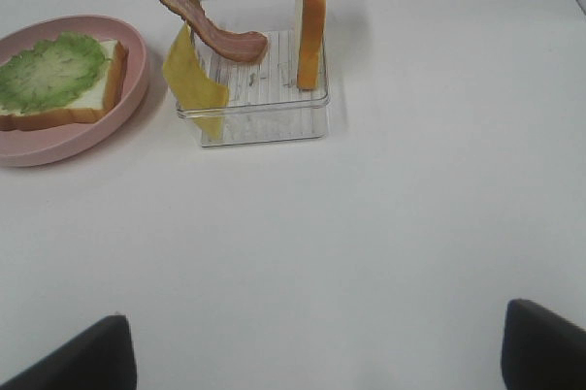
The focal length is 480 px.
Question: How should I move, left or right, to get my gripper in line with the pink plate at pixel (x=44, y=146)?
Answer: Left.

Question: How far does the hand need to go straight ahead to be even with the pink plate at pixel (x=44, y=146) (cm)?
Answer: 35.9 centimeters in the pointing direction.

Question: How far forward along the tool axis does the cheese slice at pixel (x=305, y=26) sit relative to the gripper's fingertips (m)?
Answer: Approximately 0.358 meters.

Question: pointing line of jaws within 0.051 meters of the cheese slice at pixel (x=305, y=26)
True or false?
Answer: False

